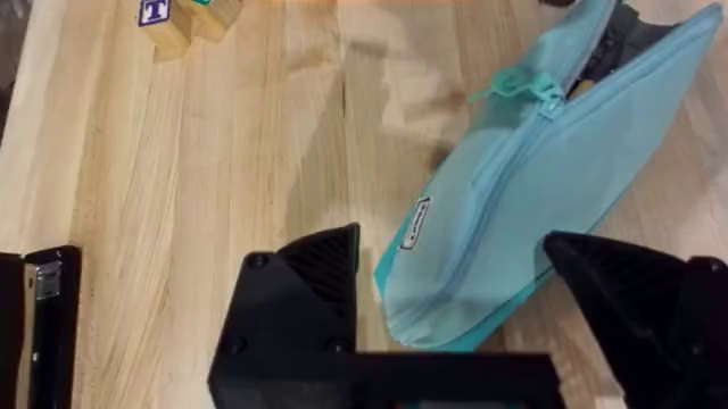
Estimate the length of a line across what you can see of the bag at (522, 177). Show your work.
Actual size ~ 21.8 cm
Opposite edges: (397, 340), (642, 24)
Size in the image = sqrt((642 - 397)**2 + (340 - 24)**2) = 400 px
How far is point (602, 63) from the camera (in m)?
0.220
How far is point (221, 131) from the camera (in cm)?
33.4
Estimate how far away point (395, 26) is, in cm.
33.3
